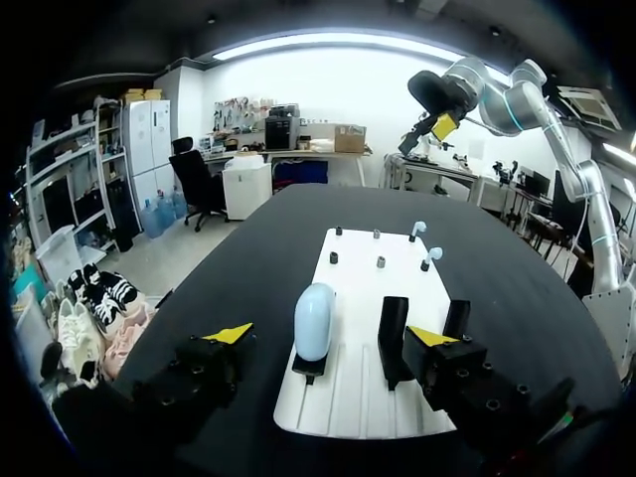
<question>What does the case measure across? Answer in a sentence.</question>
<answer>A gripper closing on the case needs an opening of about 2.2 cm.</answer>
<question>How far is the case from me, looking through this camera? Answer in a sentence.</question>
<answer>In camera coordinates, the case has a depth of 12.1 cm.</answer>
